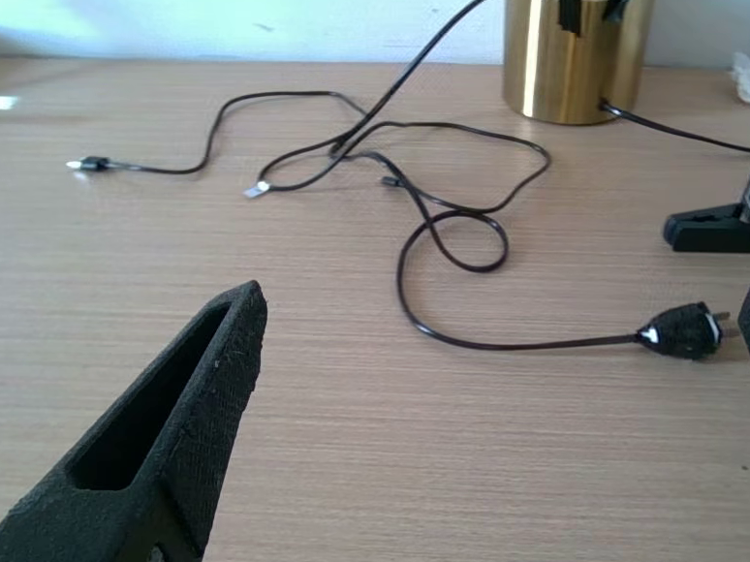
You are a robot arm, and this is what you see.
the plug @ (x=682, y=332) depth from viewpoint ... 34 centimeters
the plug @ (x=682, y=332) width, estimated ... 3 centimeters
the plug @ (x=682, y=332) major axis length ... 5 centimeters
